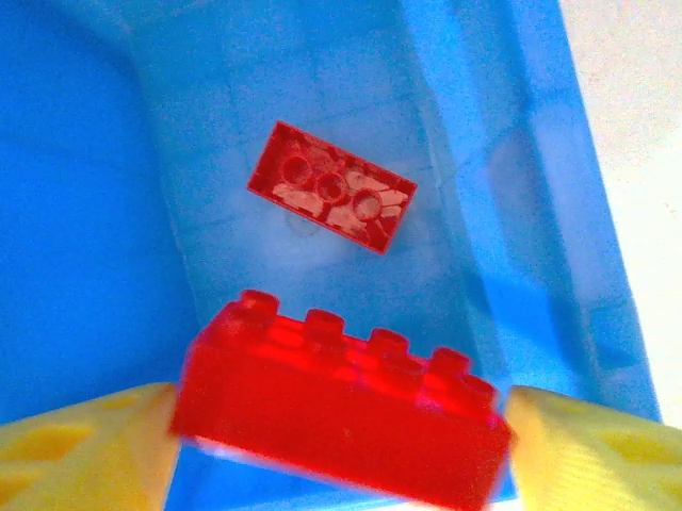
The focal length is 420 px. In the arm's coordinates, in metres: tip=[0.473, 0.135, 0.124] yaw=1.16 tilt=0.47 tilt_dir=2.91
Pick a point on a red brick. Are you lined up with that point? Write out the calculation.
Red brick: at (341, 421)
Spot straight below the gripper: (344, 405)
Gap right in the image ≈ 0.000 m
Gap up in the image ≈ 0.002 m
Image right, in the arm's axes = (cos(yaw), sin(yaw)) = (cos(1.16), sin(1.16)) = (0.399, 0.917)
Image up, in the arm's axes = (-sin(yaw), cos(yaw)) = (-0.917, 0.399)
Move = gap right × image right + gap up × image up = 0.000 × (0.399, 0.917) + 0.002 × (-0.917, 0.399) = (-0.002, 0.001) m
New position = tip + move = (0.473, 0.135) + (-0.002, 0.001) = (0.471, 0.136) m
Length of the move = √((-0.002)² + 0.001²) = 0.002 m
Lined up (within 0.02 m)? 0.002 < 0.02, so yes
